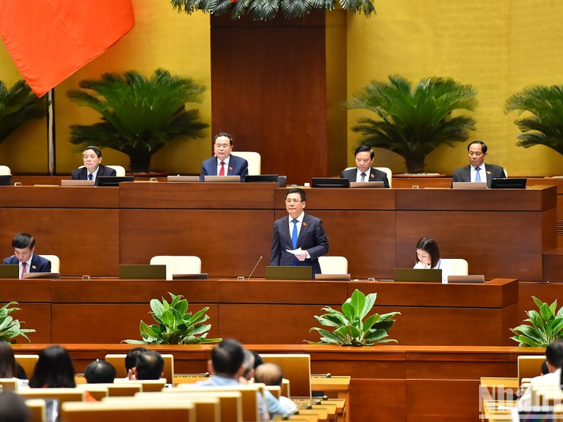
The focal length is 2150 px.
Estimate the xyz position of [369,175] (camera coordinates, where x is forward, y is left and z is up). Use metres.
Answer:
(21.50, -0.88, 0.36)

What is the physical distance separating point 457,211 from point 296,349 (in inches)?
192

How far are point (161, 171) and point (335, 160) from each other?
9.41ft

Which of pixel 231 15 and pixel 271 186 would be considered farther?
pixel 231 15

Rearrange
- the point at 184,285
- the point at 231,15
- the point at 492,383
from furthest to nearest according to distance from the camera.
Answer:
1. the point at 231,15
2. the point at 184,285
3. the point at 492,383

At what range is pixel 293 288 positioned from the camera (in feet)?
58.5

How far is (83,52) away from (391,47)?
3.94 meters

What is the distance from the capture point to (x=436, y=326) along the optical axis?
17400 mm

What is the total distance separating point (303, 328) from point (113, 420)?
950cm

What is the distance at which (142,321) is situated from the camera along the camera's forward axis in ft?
55.7

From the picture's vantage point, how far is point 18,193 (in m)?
21.4

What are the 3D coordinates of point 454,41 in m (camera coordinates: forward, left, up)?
(27.10, -2.18, 2.14)

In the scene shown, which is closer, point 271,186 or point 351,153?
point 271,186

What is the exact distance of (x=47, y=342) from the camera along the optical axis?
1832 centimetres

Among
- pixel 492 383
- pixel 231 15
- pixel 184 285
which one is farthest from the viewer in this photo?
pixel 231 15

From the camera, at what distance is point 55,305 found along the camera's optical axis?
18354mm

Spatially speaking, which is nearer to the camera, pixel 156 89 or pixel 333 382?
pixel 333 382

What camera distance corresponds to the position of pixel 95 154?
73.2ft

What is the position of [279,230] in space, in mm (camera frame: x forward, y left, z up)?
(19203, 21, -177)

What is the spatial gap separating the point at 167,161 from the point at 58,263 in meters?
8.38

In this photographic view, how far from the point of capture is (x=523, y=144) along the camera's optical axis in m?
25.0

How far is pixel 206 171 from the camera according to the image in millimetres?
21754

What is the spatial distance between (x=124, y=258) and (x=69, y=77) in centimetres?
841
